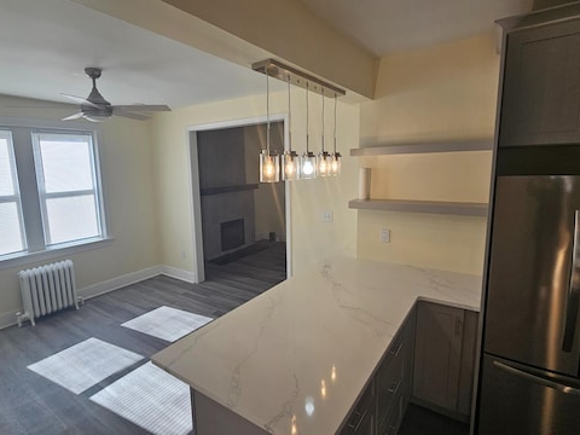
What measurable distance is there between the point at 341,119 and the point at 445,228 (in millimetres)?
1415

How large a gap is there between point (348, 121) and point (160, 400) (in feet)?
9.71

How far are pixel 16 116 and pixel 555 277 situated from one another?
4.92m

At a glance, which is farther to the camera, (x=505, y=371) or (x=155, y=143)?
(x=155, y=143)

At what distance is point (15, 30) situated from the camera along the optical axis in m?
1.74

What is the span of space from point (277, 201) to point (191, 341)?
6362 mm

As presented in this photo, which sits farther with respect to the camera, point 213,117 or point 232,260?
point 232,260

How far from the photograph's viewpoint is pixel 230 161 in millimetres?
6247

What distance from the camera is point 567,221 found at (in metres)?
1.64

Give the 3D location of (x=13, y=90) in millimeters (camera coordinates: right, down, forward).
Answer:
(-2896, -1336, 3010)

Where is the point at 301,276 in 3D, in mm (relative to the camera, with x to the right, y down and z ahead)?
(76, 467, 2533)

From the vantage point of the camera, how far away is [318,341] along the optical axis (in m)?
1.57

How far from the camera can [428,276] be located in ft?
8.34

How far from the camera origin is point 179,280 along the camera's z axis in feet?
15.9

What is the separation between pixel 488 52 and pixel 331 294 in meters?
2.01

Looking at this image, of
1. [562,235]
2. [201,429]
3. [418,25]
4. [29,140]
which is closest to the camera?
[201,429]

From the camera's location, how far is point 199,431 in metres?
1.37

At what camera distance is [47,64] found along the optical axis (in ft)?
7.60

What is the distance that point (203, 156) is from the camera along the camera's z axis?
18.3 ft

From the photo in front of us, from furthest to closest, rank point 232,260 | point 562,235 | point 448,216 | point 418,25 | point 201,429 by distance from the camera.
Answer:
point 232,260, point 448,216, point 418,25, point 562,235, point 201,429

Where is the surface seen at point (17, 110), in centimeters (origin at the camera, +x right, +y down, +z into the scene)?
(-314, -123, 331)

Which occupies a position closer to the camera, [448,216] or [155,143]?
[448,216]

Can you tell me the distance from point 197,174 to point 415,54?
3.18 metres
